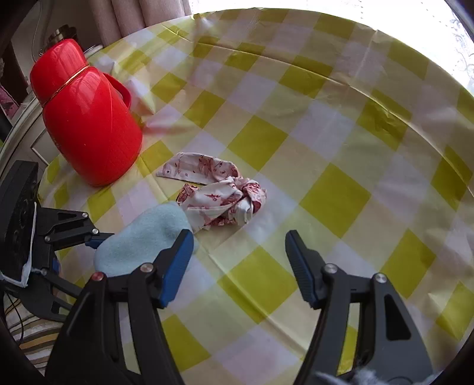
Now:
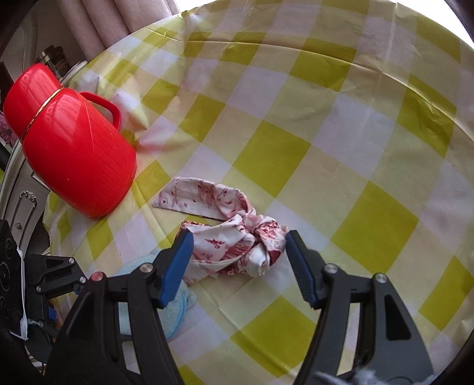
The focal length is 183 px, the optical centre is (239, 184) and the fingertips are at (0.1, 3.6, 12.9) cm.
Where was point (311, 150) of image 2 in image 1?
[288, 139]
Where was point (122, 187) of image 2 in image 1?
[128, 160]
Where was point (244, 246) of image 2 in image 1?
[234, 198]
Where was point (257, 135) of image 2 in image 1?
[248, 126]
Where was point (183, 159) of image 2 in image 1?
[186, 140]
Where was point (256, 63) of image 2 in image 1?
[254, 71]
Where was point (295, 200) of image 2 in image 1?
[273, 173]
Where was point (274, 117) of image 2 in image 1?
[263, 113]
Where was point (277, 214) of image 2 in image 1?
[259, 183]
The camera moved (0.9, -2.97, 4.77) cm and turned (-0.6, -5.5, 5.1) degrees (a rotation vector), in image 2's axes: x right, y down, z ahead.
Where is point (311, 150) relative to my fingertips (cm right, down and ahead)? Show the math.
In image 1: (288, 139)
Lens distortion: small
Without the rotation = (288, 139) rotated by (0.6, 5.5, -5.1) degrees = (303, 130)
Shift in y = 130 - 150 = -20 px
Pixels from centre = 130 - 184 = -54 px
Depth = (focal length * move down - pixels from centre * move ahead) / shift = (183 * (-2.97) - (-54) * 4.77) / (-20) = (-543.51 - (-257.58)) / (-20) = -285.93 / (-20) = 14.3 cm
Right of the camera ~ 6.0 cm
Down from the camera ~ -2.8 cm
From the fingertips = (right, down, depth) - fingertips = (6.0, -2.8, 14.3) - (0.1, 3.6, 12.9) = (5.9, -6.4, 1.4) cm
Between the fingers? no
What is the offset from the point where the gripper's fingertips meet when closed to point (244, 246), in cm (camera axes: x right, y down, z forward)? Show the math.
In image 1: (234, 198)
Lens distortion: small
Without the rotation = (234, 198) rotated by (0.6, 5.5, -5.1) degrees = (253, 196)
Shift in y = 196 - 246 = -50 px
Pixels from centre = 196 - 184 = 12 px
Depth = (focal length * move down - pixels from centre * move ahead) / shift = (183 * (-2.97) - 12 * 4.77) / (-50) = (-543.51 - 57.24) / (-50) = -600.75 / (-50) = 12.0 cm
Right of the camera = (x - centre x) * depth / focal length = (244 - 239) * 12.0 / 183 = 0.3 cm
Down from the camera = (y - centre y) * depth / focal length = (246 - 184) * 12.0 / 183 = 4.1 cm
From the fingertips = (right, down, depth) - fingertips = (0.3, 4.1, 12.0) - (0.1, 3.6, 12.9) = (0.2, 0.5, -0.9) cm
Between the fingers? yes
